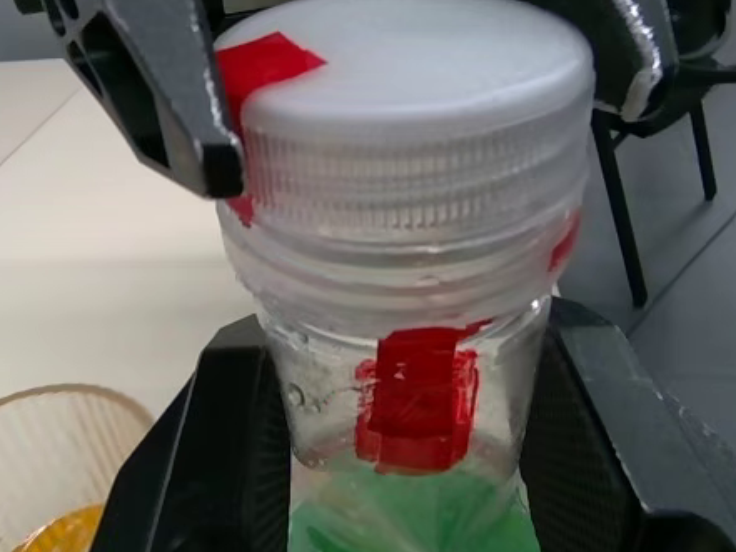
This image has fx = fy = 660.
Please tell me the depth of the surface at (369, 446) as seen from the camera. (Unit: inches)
2.8
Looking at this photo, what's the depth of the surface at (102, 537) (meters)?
0.059
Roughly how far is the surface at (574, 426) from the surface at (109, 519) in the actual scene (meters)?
0.045
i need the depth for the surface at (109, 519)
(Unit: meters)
0.060
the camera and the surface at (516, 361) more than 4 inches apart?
no
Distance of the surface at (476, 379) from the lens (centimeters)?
6.5
